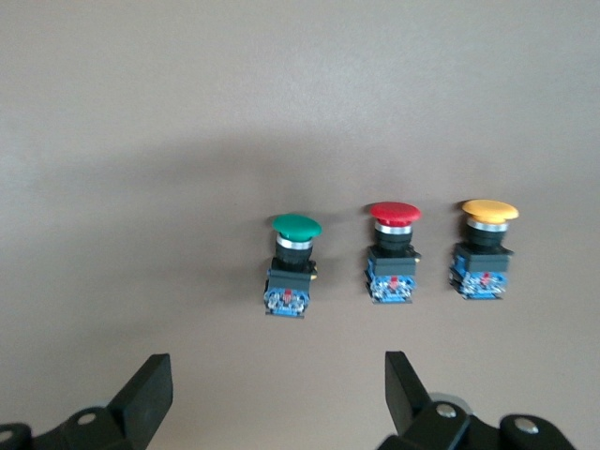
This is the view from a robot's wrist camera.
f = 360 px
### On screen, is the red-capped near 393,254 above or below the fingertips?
above

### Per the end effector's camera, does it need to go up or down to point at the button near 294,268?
up

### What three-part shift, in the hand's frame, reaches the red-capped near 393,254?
3.3 inches right, then 0.9 inches up, then 4.8 inches forward

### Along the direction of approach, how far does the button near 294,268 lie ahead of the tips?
around 4.7 inches

